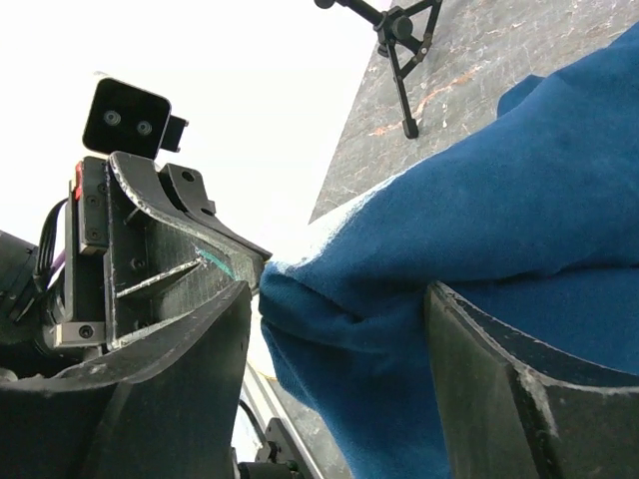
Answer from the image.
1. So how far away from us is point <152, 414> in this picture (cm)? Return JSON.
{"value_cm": 7.2}
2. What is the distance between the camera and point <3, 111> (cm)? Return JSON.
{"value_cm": 53.8}
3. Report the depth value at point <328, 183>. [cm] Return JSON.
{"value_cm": 62.6}
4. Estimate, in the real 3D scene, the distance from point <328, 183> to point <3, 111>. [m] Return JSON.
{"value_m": 0.412}
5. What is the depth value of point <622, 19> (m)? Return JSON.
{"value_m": 0.294}
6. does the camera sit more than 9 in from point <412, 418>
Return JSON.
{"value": false}
